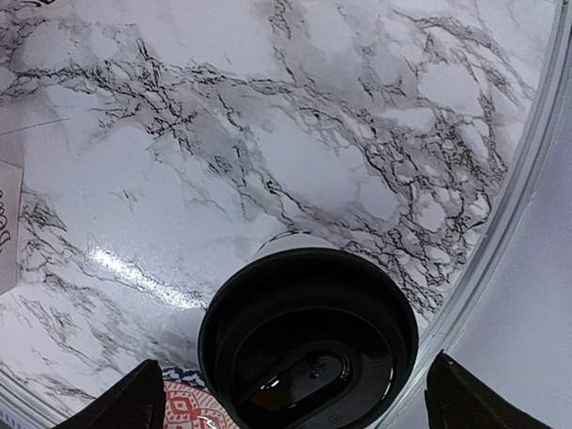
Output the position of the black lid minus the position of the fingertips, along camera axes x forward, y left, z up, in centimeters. [1.0, -0.4, 1.0]
